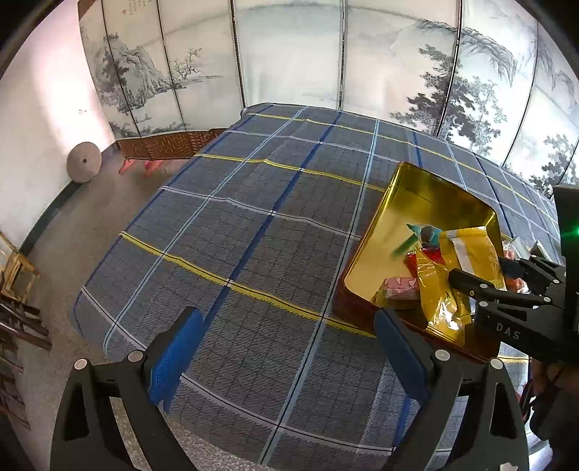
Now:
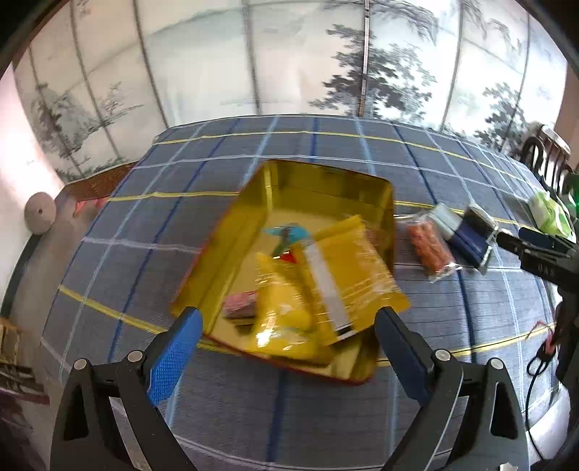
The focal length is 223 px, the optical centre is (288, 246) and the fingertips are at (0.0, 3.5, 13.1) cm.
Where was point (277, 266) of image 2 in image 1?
[430, 258]
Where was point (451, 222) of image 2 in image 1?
[524, 255]
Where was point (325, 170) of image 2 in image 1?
[448, 185]
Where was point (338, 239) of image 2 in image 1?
[472, 241]
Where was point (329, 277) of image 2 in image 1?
[471, 272]
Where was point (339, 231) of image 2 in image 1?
[469, 236]
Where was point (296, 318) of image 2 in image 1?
[451, 305]
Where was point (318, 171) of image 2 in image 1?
[443, 185]
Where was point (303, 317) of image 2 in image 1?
[454, 305]
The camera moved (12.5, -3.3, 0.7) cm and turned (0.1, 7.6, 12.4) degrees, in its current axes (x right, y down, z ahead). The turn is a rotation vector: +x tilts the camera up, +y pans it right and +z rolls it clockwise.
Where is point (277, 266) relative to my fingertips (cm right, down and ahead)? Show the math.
Match in image 1: (430, 258)
Lens distortion: too large to triangulate
Depth by eye: about 20.0 cm
Right of the camera = (x - centre x) * depth / focal length = (277 - 288) * 20.0 / 223 = -1.0 cm
Down from the camera = (y - centre y) * depth / focal length = (266 - 246) * 20.0 / 223 = 1.8 cm
Offset = (right, down, depth) - fingertips = (-1.0, 1.8, 20.0) - (0.0, 3.5, 13.1) = (-1.0, -1.7, 6.9) cm
Between the fingers? no
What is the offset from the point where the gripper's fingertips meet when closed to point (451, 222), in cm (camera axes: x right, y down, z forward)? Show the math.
Match in image 1: (524, 255)
Lens distortion: too large to triangulate
Depth by eye: about 25.2 cm
Right of the camera: about 22.9 cm
Down from the camera: about -3.4 cm
Offset = (right, down, depth) - fingertips = (22.9, -3.4, 25.2) - (0.0, 3.5, 13.1) = (22.9, -6.9, 12.1) cm
Between the fingers? no
